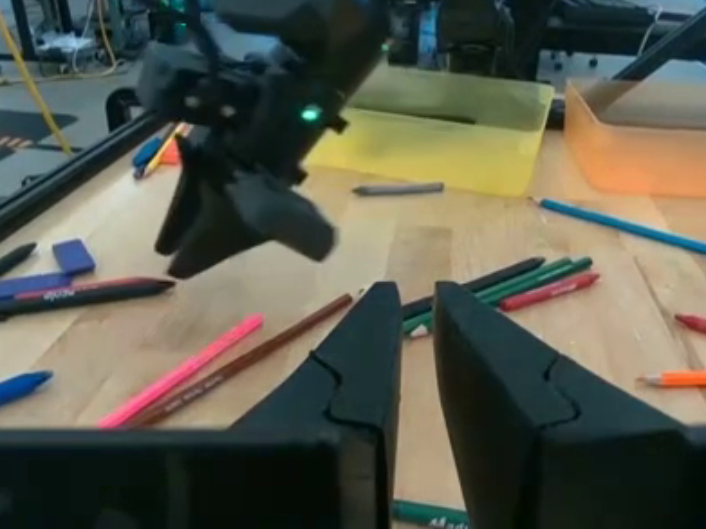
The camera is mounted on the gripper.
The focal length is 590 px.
Operator: Suppose the image is mirrored top-to-bottom; is the blue eraser at (76, 264) then positioned lower in it than the pink pencil at (176, 376)?
Robot: Yes
Operator: Scanning the photo from top to bottom, which of the blue eraser at (76, 264) or the pink pencil at (176, 376) would you reach last?
Robot: The pink pencil
